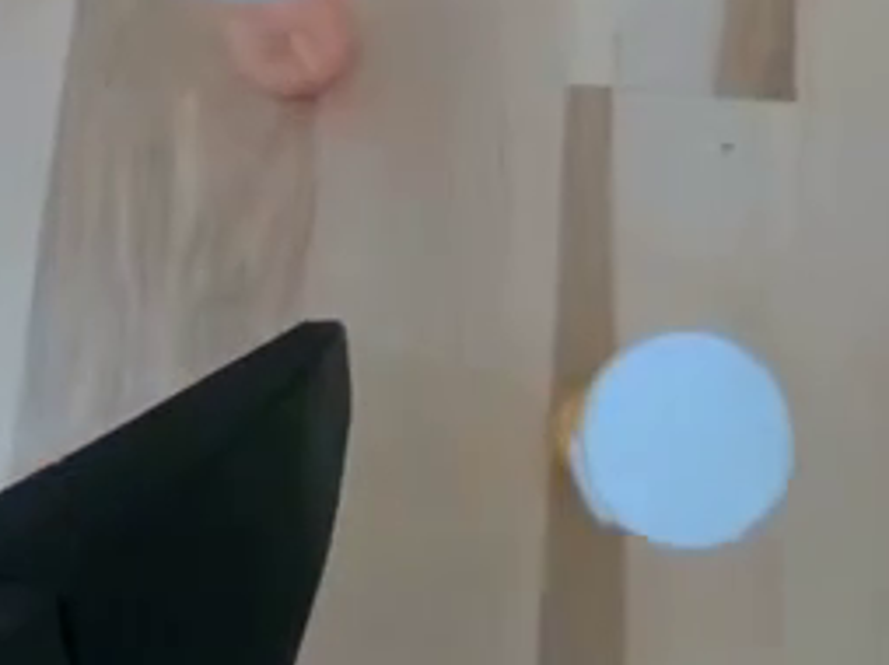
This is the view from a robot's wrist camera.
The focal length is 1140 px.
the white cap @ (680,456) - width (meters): 0.027
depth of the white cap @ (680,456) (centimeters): 13.9
